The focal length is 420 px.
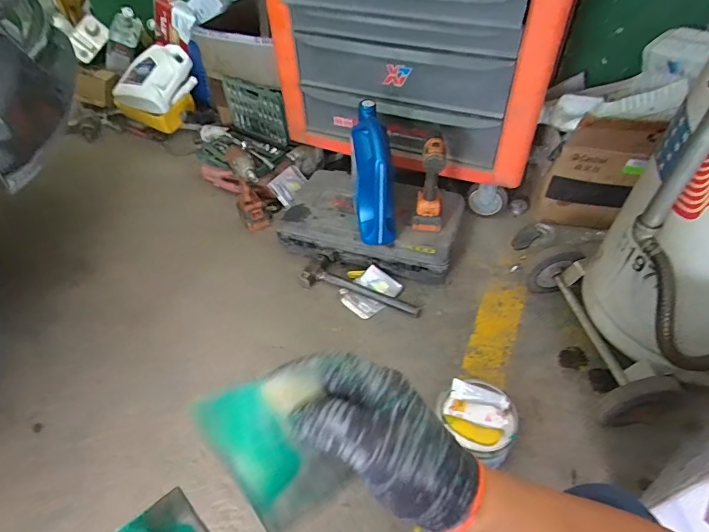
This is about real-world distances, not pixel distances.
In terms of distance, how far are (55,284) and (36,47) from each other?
629 millimetres

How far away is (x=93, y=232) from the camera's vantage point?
1244 millimetres

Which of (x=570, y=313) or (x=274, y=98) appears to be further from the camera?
(x=274, y=98)

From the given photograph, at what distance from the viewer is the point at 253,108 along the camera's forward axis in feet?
4.687

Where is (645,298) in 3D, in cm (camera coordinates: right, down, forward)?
(50.0, 5.6, 72.9)

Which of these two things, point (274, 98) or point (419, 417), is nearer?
point (419, 417)

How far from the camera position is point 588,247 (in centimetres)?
105.0

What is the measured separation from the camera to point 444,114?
1.159 metres

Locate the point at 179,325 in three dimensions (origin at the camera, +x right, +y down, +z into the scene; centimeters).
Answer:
(-45.9, 15.5, 111.4)

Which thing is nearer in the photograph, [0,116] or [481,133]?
[0,116]

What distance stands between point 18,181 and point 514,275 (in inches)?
44.58

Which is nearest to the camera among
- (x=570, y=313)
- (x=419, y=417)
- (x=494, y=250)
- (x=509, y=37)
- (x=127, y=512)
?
(x=419, y=417)

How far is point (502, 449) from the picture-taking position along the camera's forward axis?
29.66 inches

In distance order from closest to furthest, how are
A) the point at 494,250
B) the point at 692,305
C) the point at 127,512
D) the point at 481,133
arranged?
1. the point at 692,305
2. the point at 127,512
3. the point at 481,133
4. the point at 494,250

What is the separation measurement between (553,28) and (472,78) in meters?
0.245

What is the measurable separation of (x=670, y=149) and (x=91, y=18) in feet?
6.399

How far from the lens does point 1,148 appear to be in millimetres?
665

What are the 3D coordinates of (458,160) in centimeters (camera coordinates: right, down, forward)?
(30.6, -31.1, 125.0)

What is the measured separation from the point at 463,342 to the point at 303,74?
91.9cm

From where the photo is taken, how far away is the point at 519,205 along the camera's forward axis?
4.612ft

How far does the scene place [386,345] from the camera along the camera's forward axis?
3.426 ft

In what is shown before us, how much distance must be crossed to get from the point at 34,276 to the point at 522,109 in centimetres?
132.3

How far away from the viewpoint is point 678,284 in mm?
651
